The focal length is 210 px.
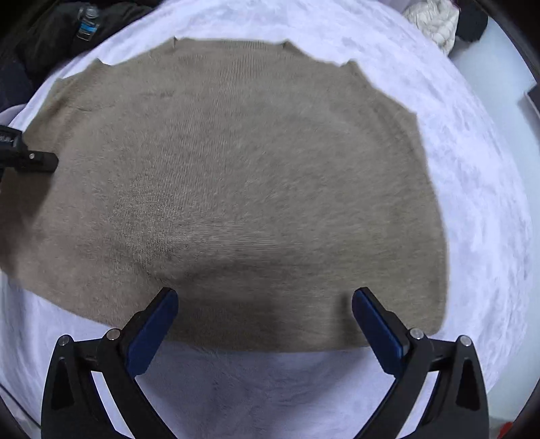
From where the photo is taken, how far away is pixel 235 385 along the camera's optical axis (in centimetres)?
11.1

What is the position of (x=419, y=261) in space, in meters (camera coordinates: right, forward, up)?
(0.137, 0.147, -0.029)

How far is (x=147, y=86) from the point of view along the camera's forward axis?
0.522 ft

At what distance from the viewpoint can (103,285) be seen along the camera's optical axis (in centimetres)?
11.5

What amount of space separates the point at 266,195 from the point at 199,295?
8.3 cm

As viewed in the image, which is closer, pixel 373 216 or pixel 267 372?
pixel 267 372

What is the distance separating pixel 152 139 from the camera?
0.146 metres

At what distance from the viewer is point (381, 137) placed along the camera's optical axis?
17.6 centimetres

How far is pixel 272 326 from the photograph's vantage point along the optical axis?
12.6cm

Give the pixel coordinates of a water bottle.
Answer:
(86, 24)

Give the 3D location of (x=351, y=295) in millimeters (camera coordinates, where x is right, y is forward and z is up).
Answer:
(62, 136, -48)

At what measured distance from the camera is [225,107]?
161mm

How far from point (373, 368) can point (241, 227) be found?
152mm

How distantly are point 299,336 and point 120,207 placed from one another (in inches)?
6.34

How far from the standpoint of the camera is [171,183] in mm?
141

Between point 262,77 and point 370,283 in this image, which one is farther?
point 262,77

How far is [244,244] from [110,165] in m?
0.137
